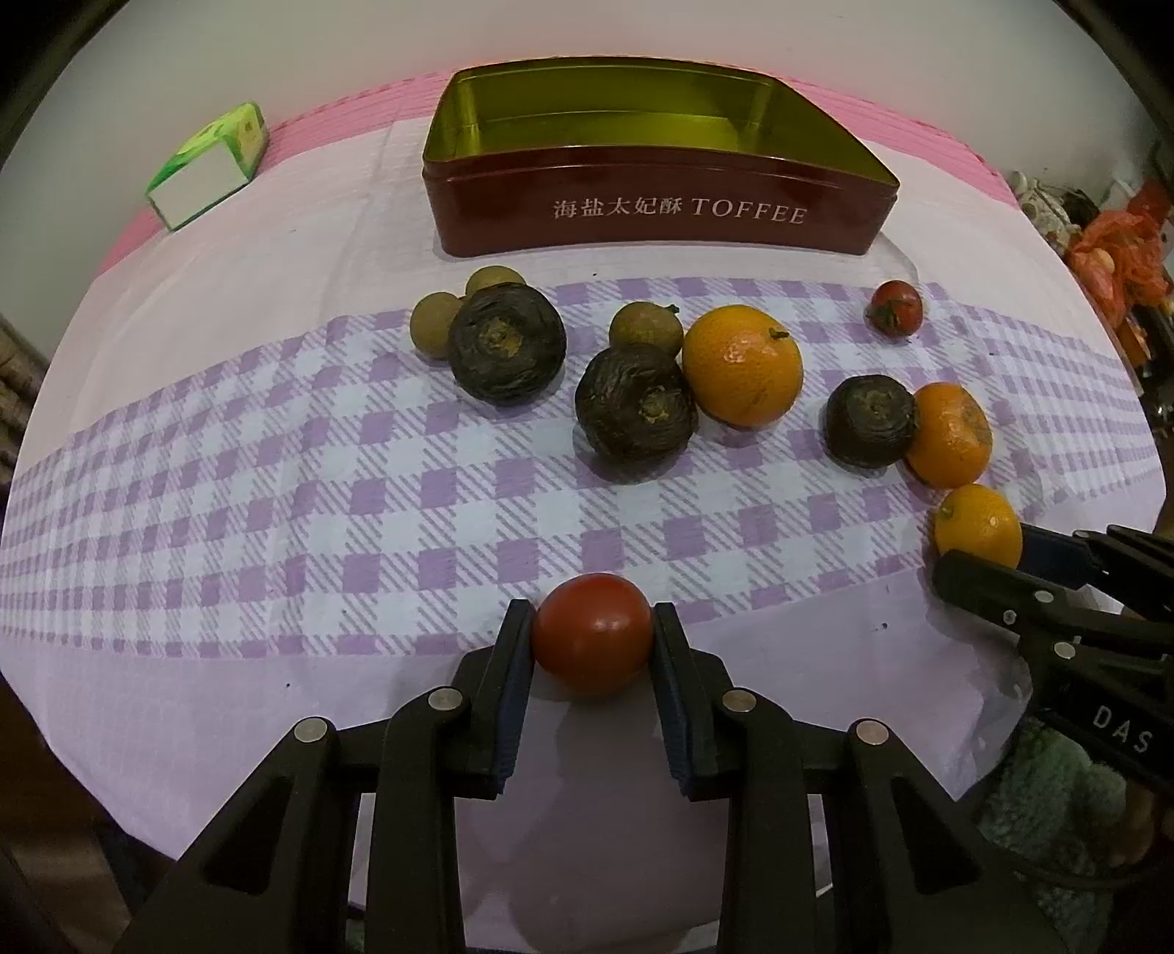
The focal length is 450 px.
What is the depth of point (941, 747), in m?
0.110
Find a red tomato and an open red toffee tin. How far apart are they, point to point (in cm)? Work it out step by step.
Red tomato: pixel (592, 633), depth ≈ 10.1 cm
Open red toffee tin: pixel (660, 213), depth ≈ 17.1 cm
Gap in the image plane ≈ 16.0 cm
Depth gap = 17.1 − 10.1 = 7.0 cm
Total distance = √(gap in the image plane² + depth gap²) = √(16.0² + 7.0²) = 17.5 cm
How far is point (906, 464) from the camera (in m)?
0.148
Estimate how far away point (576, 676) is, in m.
0.102
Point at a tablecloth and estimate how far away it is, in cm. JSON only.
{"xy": [219, 478], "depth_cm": 14.0}
